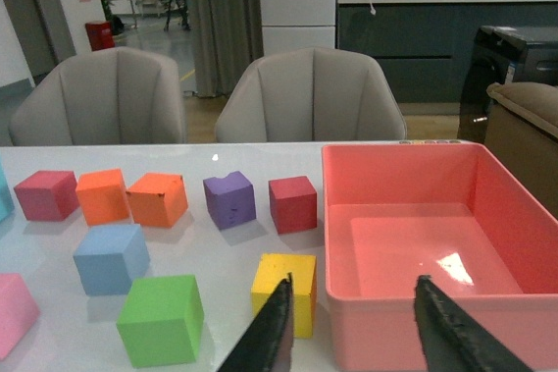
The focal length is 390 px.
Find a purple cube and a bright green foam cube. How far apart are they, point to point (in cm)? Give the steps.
Purple cube: at (229, 195), depth ≈ 55.9 cm
Bright green foam cube: at (162, 315), depth ≈ 35.4 cm
Offset in the image plane ≈ 11.3 cm
Depth offset = 55.9 - 35.4 = 20.5 cm
Straight-line distance = sqrt(offset in the image plane^2 + depth offset^2) = sqrt(11.3^2 + 20.5^2) = 23.4 cm
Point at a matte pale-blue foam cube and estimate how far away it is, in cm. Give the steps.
Location: (112, 257)
Opposite edges: (75, 260), (149, 258)
Apparent size = sqrt((149 - 75)^2 + (260 - 258)^2) = 74 px
Physical size ≈ 9.0 cm
Depth = focal length * physical size / apparent size = 390 * 9.0 / 74 = 47.4 cm
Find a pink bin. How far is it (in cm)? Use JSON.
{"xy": [440, 212], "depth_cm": 61.0}
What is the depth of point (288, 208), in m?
0.553
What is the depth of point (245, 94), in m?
1.003
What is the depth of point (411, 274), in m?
0.490
